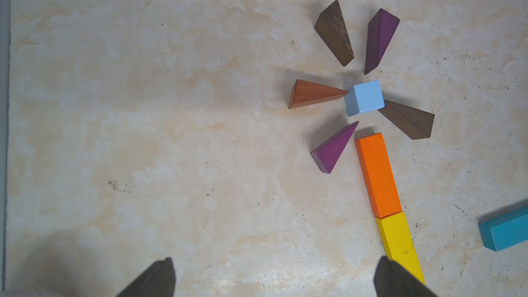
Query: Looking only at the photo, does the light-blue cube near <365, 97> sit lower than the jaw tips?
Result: No.
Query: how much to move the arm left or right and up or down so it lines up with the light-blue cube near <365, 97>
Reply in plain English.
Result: About 10.6 cm to the right and 1.5 cm up.
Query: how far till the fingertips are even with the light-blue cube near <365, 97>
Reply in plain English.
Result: Around 17.7 cm forward.
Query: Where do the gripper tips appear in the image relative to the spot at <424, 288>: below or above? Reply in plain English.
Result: The gripper tips appear above the spot at <424, 288> in the image.
